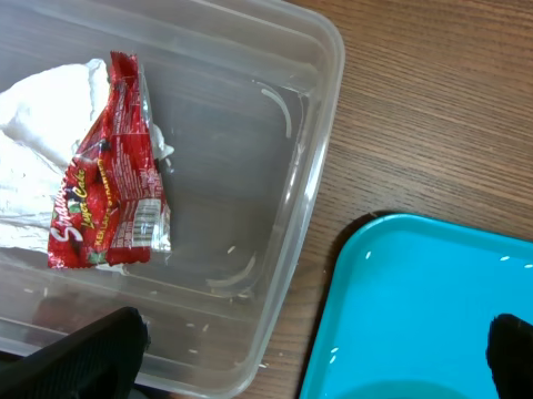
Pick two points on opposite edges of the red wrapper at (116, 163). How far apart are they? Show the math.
True span: about 13.0 cm
Opposite edges: (105, 262), (129, 55)
Apparent span = sqrt((129 - 105)^2 + (262 - 55)^2) = 208 px
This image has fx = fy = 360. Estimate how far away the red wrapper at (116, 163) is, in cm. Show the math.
Depth = focal length * true span / apparent span = 360 * 13.0 / 208 = 22.5 cm
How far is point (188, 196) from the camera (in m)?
0.26
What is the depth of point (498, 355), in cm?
9.1
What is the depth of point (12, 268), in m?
0.26
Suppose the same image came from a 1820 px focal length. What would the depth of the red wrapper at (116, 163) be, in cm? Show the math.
Depth = focal length * true span / apparent span = 1820 * 13.0 / 208 = 113.8 cm
